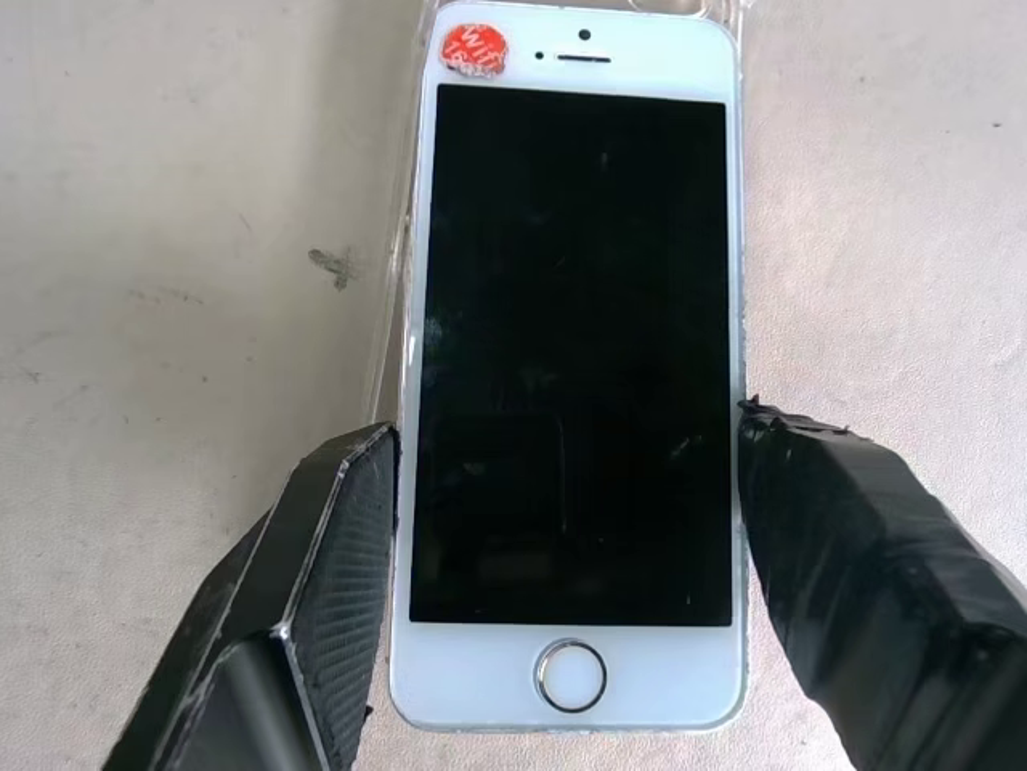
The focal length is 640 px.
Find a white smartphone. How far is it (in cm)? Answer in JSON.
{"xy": [570, 354], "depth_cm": 9.9}
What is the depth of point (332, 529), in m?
0.068
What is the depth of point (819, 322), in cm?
12.0
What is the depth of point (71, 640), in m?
0.107
